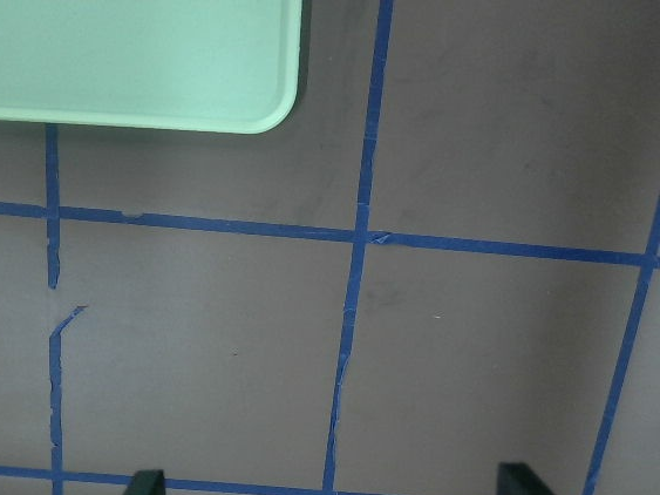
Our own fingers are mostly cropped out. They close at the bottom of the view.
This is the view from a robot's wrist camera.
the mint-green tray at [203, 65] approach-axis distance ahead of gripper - 26cm
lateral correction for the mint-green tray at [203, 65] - Left
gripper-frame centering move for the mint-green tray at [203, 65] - 8cm to the left / 19cm up
